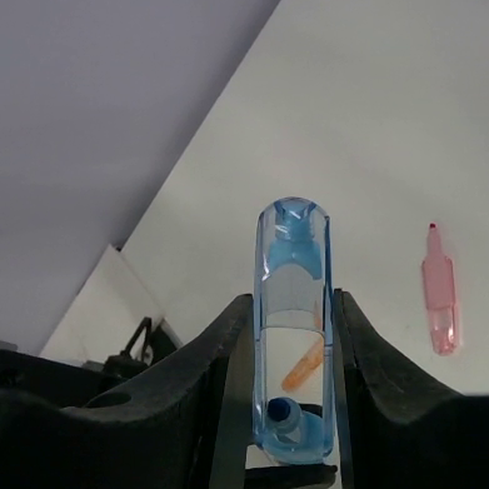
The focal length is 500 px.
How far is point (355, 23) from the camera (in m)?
0.59
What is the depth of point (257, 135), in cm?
62.5
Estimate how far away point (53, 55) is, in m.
0.57
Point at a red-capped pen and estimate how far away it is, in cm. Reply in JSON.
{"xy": [437, 267], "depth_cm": 43.4}
